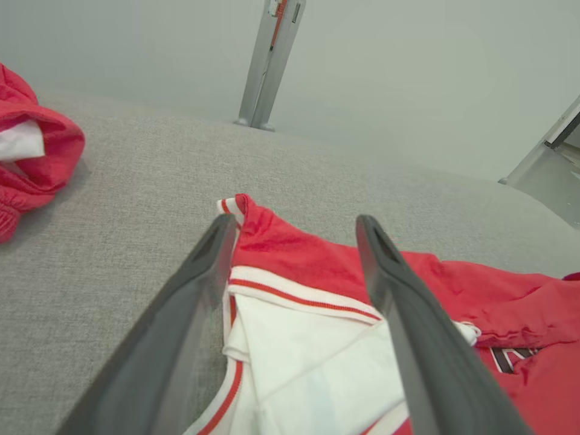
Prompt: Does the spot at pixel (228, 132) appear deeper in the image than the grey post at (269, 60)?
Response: Nope

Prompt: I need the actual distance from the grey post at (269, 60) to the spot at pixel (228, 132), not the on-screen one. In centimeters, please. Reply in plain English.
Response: Best guess: 35.9 cm.

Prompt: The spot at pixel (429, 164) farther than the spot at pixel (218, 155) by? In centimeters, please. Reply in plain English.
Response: It's 64.9 cm deeper.

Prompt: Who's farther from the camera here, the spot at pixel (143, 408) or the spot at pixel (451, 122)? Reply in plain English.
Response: The spot at pixel (451, 122) is the more distant one.

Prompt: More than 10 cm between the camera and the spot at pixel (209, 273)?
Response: Nope

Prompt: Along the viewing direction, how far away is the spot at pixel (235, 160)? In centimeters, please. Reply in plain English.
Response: Estimated at 30.5 cm.

